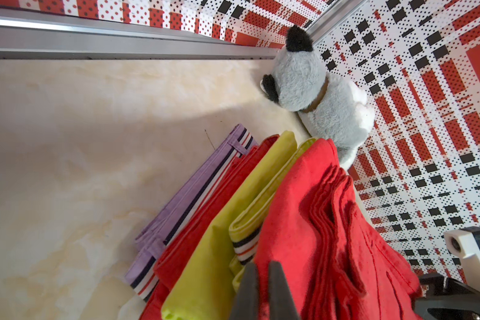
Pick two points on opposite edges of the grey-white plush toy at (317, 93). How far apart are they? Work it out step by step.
Actual size ≈ 22.7 cm
Edges: (276, 55), (365, 139)
Apparent size = sqrt((365 - 276)^2 + (139 - 55)^2) = 122 px
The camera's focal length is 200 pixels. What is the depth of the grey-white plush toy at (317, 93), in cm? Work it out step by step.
Distance from the camera = focal length * actual size / apparent size = 200 * 22.7 / 122 = 37.2 cm
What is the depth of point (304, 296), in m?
0.13
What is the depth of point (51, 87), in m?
0.18
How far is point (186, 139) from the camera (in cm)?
25.0
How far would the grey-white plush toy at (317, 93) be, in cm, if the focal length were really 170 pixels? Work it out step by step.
Distance from the camera = focal length * actual size / apparent size = 170 * 22.7 / 122 = 31.6 cm
